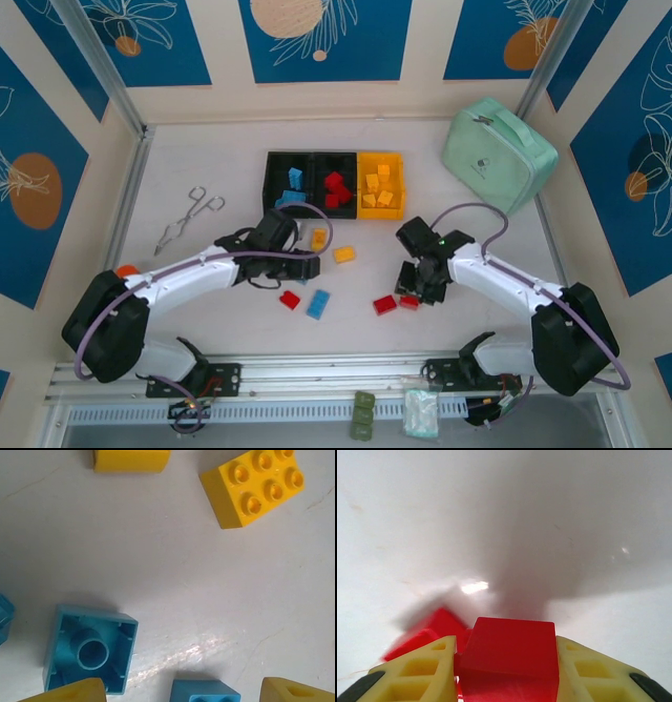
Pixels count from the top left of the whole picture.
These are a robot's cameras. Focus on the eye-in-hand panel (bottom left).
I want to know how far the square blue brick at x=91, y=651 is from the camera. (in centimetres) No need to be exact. 13 cm.
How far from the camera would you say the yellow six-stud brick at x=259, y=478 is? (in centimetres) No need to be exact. 15 cm.
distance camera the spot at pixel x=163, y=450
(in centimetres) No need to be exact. 13 cm.
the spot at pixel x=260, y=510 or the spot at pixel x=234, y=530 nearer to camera The spot at pixel x=260, y=510.
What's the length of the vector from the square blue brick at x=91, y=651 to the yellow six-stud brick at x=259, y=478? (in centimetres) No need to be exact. 11 cm.
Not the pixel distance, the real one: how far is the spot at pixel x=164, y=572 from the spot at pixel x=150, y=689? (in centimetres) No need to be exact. 6 cm.
